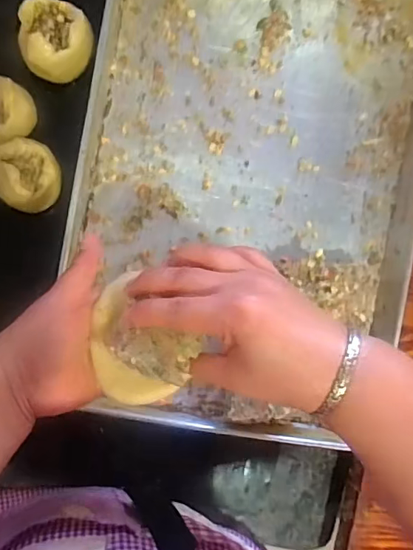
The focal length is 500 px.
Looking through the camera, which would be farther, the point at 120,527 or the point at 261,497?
the point at 261,497

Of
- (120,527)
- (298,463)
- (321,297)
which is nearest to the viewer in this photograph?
(120,527)

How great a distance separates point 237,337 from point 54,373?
0.134 meters

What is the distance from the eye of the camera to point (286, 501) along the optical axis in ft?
2.075

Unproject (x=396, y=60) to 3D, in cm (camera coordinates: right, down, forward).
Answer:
(23.3, -26.4, 66.6)

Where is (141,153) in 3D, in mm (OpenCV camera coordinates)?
(-79, -141, 596)

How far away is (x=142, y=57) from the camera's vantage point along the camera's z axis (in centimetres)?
60.2

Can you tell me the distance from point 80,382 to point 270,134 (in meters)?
0.412

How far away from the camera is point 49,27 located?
1.788 feet

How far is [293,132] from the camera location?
645 mm

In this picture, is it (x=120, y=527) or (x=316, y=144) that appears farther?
(x=316, y=144)

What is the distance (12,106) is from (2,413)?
35.1cm

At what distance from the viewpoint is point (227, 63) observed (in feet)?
2.063

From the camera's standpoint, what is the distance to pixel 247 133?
0.631 metres

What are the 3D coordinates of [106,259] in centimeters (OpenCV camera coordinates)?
(-12.0, -1.7, 58.4)

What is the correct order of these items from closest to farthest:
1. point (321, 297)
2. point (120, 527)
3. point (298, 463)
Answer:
point (120, 527) < point (321, 297) < point (298, 463)

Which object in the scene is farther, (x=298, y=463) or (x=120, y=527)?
(x=298, y=463)

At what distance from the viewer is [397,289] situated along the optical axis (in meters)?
0.624

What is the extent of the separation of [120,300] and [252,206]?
30.1cm

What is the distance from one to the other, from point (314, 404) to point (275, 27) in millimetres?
504

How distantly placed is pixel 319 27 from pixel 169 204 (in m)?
0.288

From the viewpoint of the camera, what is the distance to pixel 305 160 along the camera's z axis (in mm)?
648

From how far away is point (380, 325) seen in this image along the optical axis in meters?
0.633
